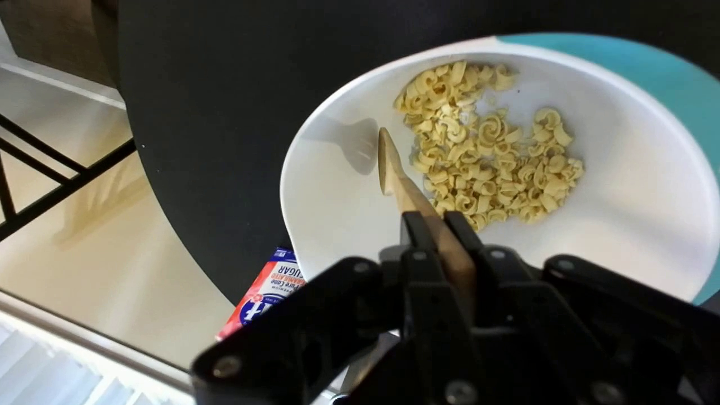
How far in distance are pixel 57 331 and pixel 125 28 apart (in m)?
0.876

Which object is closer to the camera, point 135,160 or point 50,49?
point 135,160

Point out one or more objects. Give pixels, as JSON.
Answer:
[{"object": "spoon", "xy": [413, 193]}]

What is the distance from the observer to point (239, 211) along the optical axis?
0.629 m

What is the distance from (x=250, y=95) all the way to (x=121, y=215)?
1.027m

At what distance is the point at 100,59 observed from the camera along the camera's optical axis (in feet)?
5.210

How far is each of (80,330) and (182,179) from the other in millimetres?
682

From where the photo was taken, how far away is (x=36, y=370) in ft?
3.484

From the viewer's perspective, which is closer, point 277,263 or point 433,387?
point 433,387

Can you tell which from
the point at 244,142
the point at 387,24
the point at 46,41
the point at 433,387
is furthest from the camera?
the point at 46,41

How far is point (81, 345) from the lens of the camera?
1.002 m

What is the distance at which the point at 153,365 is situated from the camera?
101.4 cm

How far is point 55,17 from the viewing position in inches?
60.22

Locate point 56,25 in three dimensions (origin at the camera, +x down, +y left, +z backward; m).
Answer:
(-0.671, 1.152, -1.557)

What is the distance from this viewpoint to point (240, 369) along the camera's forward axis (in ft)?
0.274

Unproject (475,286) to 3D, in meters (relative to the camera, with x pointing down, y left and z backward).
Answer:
(0.026, -0.035, -0.129)

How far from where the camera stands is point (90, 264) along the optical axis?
1160 mm

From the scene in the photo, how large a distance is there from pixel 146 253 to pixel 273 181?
2.750ft
